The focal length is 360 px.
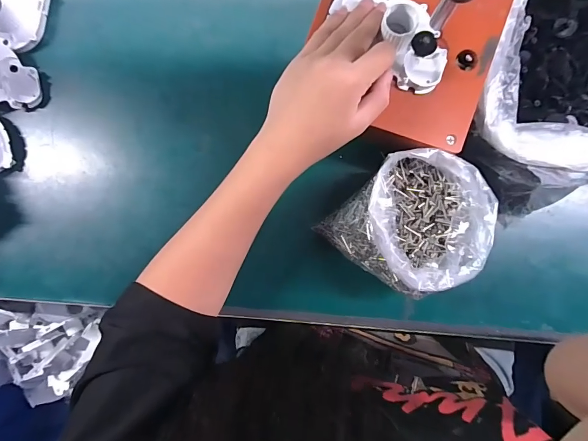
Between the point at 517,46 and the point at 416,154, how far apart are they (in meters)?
0.137

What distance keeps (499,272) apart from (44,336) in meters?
0.724

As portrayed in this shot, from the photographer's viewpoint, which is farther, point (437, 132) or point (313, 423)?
point (437, 132)

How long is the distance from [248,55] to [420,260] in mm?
269

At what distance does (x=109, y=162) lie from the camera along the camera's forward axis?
0.385 metres

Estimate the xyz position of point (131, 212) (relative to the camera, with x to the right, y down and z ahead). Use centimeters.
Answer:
(-17.5, -0.8, 38.5)

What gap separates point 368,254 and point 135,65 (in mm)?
312

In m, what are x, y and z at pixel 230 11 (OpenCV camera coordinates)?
(-0.068, -0.224, 0.386)

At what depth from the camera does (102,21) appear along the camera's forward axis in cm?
38.8

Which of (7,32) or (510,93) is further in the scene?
(7,32)

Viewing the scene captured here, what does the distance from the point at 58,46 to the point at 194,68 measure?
153 millimetres

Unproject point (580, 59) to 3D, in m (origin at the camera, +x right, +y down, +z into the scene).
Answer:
(0.273, -0.153, 0.349)

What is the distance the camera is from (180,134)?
1.278 feet

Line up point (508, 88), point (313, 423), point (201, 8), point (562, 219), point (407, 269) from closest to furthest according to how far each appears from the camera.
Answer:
point (313, 423)
point (407, 269)
point (508, 88)
point (562, 219)
point (201, 8)

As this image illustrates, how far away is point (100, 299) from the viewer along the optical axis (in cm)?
37.1

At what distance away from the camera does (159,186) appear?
15.37 inches

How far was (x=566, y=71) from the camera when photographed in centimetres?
34.8

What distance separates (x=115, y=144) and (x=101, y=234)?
0.097 meters

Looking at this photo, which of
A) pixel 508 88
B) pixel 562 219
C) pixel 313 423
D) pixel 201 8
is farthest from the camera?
pixel 201 8

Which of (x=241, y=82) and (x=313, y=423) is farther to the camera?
(x=241, y=82)

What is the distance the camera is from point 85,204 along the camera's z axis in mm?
379

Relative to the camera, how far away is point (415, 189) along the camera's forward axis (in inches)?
12.62

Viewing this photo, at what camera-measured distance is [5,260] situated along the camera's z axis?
374mm
